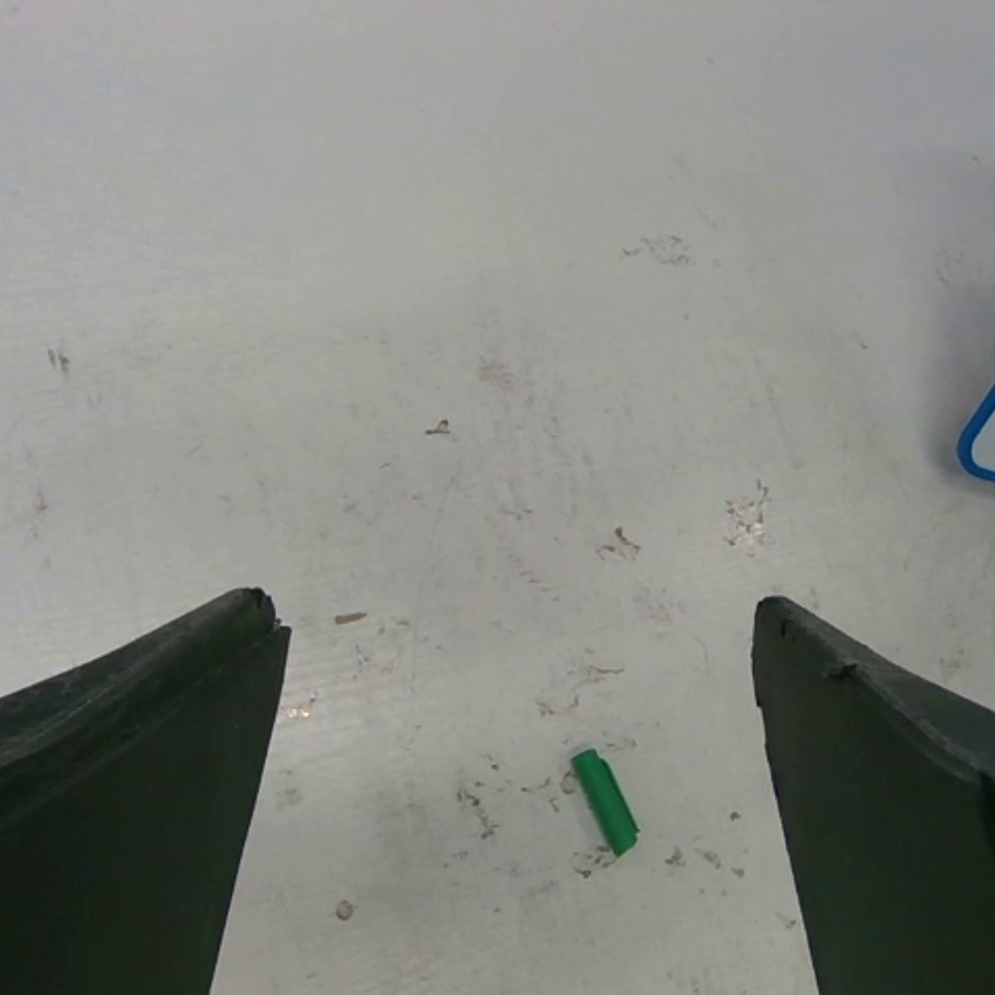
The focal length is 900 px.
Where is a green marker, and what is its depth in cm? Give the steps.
Position in the image: (593, 772)
Endpoints: (584, 751), (629, 849)
Span in pixels = sqrt((629 - 584)^2 + (849 - 751)^2) = 108 px
Real span: about 4.2 cm
Depth = focal length * real span / span in pixels = 900 * 4.2 / 108 = 35.0 cm
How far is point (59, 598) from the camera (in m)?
0.334
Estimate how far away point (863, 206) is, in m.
0.511
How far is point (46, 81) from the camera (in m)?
0.390
